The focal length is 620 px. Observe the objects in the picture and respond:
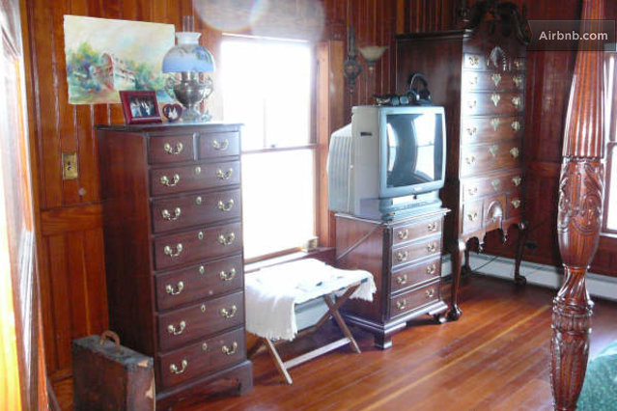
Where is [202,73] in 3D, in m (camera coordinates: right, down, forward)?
(-0.59, -0.73, 3.43)

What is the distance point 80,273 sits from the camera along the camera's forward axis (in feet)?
10.2

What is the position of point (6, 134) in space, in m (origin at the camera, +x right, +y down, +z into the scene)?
(-0.61, -0.14, 1.24)

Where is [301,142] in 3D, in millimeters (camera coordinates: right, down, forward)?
(-46, -428, 4180)

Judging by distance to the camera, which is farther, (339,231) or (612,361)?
(339,231)

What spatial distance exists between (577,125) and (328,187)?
2.26 meters

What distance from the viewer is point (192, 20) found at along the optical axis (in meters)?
3.27

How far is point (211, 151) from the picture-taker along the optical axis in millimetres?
3021

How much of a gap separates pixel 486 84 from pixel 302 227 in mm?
1675

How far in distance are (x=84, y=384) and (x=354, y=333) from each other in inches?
73.0

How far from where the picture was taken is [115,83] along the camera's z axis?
123 inches

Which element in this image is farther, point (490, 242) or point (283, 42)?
point (490, 242)

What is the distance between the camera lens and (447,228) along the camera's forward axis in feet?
14.7

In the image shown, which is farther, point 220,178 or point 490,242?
point 490,242

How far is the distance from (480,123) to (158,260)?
8.65 feet

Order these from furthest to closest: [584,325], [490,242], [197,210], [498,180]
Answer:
1. [490,242]
2. [498,180]
3. [197,210]
4. [584,325]

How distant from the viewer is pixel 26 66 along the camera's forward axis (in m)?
2.78

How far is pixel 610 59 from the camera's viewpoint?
467 centimetres

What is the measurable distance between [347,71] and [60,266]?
2.25m

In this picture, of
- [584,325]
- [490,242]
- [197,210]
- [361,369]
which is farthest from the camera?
[490,242]

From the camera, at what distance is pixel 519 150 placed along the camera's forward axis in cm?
494

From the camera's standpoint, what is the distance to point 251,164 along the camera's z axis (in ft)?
12.6

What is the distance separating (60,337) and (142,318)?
18.3 inches
